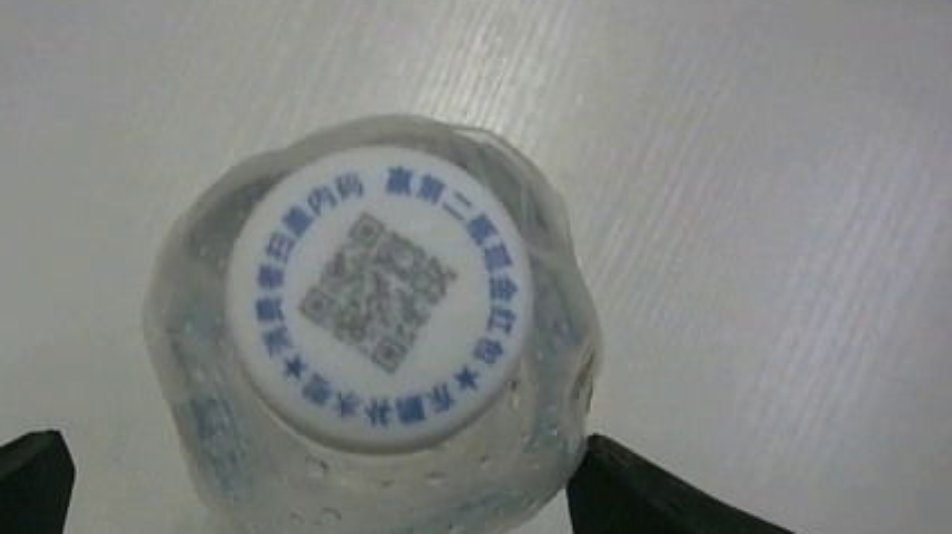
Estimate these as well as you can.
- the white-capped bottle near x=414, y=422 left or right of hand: right
